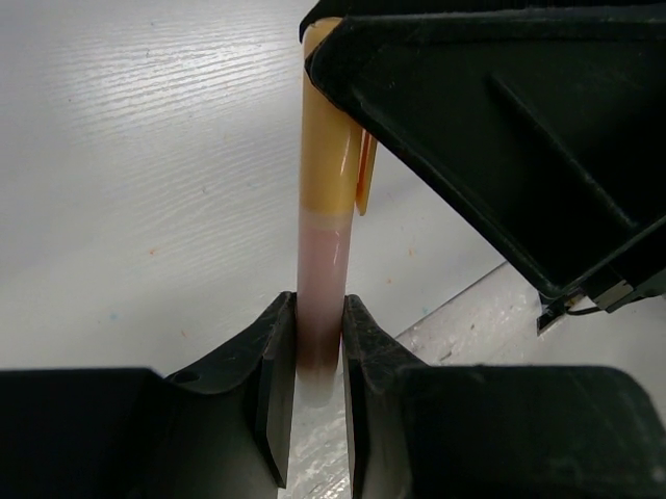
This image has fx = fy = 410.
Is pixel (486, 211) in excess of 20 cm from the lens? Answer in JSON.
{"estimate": false}

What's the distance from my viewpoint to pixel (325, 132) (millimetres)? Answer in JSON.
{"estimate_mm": 99}

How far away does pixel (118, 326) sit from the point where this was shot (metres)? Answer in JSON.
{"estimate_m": 0.268}

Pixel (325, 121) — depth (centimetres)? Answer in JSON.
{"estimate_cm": 9.7}

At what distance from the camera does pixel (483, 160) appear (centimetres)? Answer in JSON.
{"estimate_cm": 9.2}

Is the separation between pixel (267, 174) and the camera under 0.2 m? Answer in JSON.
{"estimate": false}

